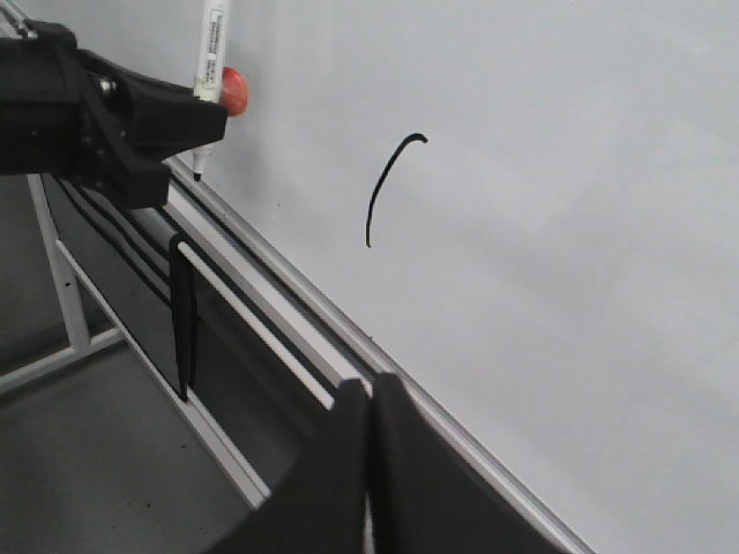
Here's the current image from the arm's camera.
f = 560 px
**Compared with the spot at (x=143, y=374), is the spot at (x=483, y=165) closer to the camera?**
yep

**dist the spot at (x=213, y=115) to the spot at (x=483, y=165)? No need to be exact.**
16 centimetres

**The spot at (x=472, y=337) is how far from the camera? No need to be exact.**
31 centimetres

**Find the depth of the spot at (x=213, y=115). No need to be exact.**
32 centimetres

**How far apart, point to point, are the spot at (x=472, y=337) and the spot at (x=438, y=210)? No need to be exact.**
7 centimetres

**Which is nearer in depth, the spot at (x=50, y=506) or the spot at (x=449, y=447)?**
the spot at (x=449, y=447)

**Checking: how far is the spot at (x=438, y=210) from my camera right now? No need to be exact.**
29 centimetres

**Roughly how far is the spot at (x=449, y=447) from the spot at (x=143, y=374) in the actual scene? No need to be exact.**
106 centimetres

